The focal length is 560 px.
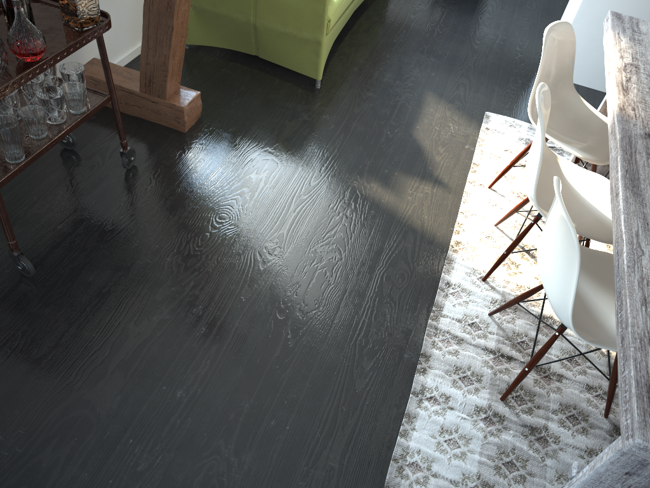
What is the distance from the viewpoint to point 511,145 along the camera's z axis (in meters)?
3.22

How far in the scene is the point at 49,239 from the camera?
2.27 meters

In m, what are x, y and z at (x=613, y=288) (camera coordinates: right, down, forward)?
(1.00, 0.15, 1.94)

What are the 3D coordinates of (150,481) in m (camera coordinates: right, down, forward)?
(-0.52, 0.71, 1.68)

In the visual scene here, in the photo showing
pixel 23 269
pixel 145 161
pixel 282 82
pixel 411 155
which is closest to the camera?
pixel 23 269

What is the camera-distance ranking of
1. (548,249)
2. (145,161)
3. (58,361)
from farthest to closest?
(145,161)
(58,361)
(548,249)

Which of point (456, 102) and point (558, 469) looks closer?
point (558, 469)

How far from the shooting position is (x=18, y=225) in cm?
229

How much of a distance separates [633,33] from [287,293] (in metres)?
1.98

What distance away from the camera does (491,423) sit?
1.96m

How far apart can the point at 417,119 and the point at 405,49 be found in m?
0.87

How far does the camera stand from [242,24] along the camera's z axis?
328cm

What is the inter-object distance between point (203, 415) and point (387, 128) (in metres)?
1.95

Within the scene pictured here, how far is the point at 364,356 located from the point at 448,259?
67cm

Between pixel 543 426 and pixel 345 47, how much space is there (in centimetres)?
274

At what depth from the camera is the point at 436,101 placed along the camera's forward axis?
3.46 metres

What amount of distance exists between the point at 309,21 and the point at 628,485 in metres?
2.64

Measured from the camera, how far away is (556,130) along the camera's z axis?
8.63ft

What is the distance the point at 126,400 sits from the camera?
1.84 m

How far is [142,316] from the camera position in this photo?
2074 mm

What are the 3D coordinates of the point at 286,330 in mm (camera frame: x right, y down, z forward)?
(-145, 327, 2122)

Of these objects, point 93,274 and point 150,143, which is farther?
point 150,143

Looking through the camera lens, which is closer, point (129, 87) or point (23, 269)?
point (23, 269)
